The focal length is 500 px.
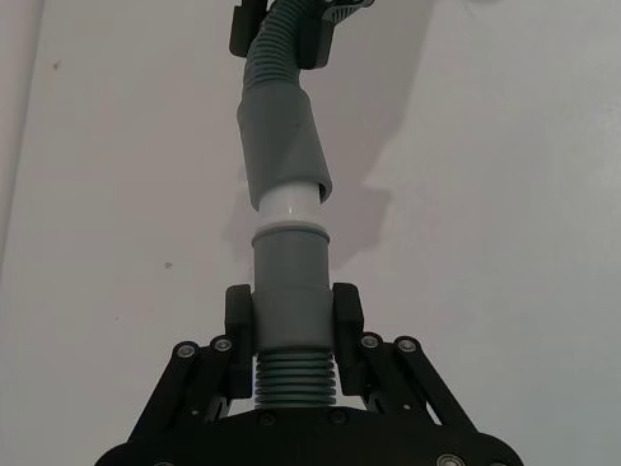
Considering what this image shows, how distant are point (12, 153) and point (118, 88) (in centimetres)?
13.5

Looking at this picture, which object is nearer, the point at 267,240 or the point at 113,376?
the point at 267,240

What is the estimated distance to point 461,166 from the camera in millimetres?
252

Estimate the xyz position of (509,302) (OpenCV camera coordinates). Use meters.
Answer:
(0.087, 0.031, 0.226)

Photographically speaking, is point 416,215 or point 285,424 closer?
point 285,424

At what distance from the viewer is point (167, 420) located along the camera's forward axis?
0.122m

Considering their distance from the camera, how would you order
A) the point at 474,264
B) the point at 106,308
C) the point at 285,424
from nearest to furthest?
the point at 285,424, the point at 474,264, the point at 106,308

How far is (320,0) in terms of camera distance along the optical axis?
18.0 cm

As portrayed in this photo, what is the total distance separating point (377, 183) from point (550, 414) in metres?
0.131

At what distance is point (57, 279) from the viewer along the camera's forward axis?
1.169ft

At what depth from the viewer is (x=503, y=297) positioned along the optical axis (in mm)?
228

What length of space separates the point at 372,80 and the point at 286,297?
0.550 feet

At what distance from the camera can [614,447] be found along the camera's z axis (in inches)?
7.88

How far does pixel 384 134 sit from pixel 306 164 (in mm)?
113

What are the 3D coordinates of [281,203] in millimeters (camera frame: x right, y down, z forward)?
(-9, -10, 164)

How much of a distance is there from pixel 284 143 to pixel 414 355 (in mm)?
81

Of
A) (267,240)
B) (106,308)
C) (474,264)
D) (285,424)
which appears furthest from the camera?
(106,308)

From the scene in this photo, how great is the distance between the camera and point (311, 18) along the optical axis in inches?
7.23

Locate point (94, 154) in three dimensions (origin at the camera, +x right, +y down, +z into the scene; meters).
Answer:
(-0.161, -0.058, 0.364)

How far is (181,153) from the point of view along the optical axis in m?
0.332

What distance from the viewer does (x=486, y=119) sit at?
9.91 inches

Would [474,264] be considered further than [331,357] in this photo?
Yes

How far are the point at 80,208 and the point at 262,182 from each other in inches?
9.67
